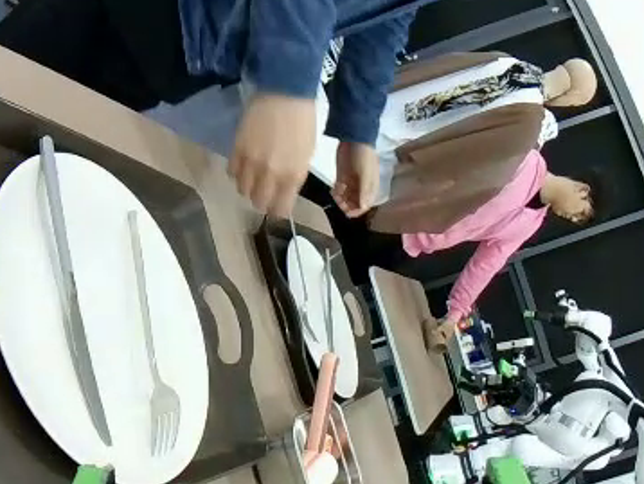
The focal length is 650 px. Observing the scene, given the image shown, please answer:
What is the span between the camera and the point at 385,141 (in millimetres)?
2164

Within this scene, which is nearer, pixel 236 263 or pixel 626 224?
pixel 236 263

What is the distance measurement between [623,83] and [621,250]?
1.26 meters

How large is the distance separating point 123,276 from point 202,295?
15.2cm

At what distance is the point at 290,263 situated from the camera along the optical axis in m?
0.95

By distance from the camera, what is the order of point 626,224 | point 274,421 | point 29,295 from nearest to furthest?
point 29,295, point 274,421, point 626,224

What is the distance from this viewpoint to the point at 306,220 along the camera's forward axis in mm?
1152

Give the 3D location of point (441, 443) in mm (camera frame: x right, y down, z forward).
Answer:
(445, 733, 2294)

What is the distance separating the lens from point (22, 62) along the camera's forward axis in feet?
1.59

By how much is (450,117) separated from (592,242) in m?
3.11

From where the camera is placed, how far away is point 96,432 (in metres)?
0.40

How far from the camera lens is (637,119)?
4.33 metres

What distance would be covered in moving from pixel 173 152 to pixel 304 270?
1.160ft

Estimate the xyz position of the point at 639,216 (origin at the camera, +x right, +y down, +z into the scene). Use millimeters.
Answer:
(2432, -227, 4615)

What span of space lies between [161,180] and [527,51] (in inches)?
188.11

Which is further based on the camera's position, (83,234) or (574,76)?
(574,76)

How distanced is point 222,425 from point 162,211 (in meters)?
0.21

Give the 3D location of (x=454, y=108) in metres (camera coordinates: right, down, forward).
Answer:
(0.443, -0.448, 2.133)

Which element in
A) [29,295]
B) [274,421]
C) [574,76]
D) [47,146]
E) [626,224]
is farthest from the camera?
[626,224]

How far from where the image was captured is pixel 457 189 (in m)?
2.08

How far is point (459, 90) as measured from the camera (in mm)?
2135

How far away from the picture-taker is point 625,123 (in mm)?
4599

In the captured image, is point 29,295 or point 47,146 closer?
point 29,295
